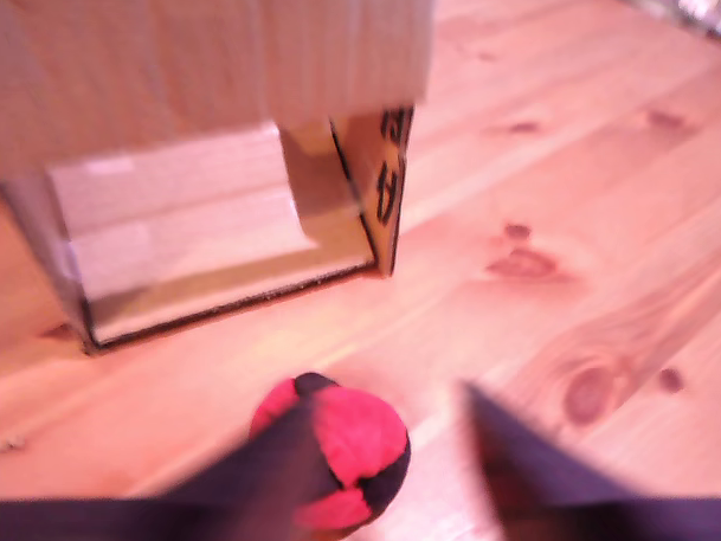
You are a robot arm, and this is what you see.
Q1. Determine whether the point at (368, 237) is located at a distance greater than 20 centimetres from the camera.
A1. yes

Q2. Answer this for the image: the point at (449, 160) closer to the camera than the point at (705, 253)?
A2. no

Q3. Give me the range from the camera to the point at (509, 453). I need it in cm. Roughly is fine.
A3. 9 centimetres

